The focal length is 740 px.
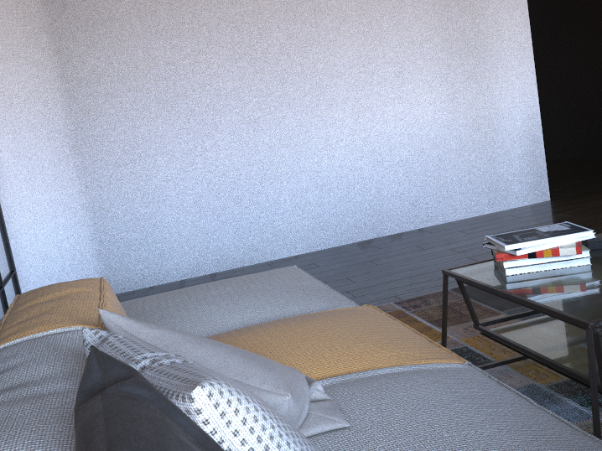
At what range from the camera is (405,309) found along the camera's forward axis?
350 centimetres

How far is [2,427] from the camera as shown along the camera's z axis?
3.28ft

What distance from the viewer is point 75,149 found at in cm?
486

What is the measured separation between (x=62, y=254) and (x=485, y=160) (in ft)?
10.3

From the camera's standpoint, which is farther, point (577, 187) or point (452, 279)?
point (577, 187)

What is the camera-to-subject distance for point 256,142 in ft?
17.0

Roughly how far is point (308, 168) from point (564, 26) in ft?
12.7

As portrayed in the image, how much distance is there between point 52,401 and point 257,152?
13.6 ft

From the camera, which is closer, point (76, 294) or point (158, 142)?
point (76, 294)

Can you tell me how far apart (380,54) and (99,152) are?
6.82ft

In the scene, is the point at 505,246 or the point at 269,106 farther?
the point at 269,106

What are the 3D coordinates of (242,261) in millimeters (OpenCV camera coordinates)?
(-412, 258, 5231)

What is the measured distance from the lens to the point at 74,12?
188 inches

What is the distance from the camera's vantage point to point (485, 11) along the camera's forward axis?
18.0 ft

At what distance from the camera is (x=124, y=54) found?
16.0 ft

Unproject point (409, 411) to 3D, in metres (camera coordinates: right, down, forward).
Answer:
(0.20, 0.35, 1.39)

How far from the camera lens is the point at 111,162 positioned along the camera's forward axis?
4.93 m

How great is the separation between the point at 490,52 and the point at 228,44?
76.1 inches

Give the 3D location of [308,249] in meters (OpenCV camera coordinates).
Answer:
(0.06, 0.17, 5.35)

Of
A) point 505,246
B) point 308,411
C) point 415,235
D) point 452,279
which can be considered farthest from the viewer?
point 415,235

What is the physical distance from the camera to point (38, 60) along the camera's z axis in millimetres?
4746

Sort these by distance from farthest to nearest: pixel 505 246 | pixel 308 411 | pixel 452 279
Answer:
pixel 452 279 → pixel 505 246 → pixel 308 411

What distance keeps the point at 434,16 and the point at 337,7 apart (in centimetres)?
72
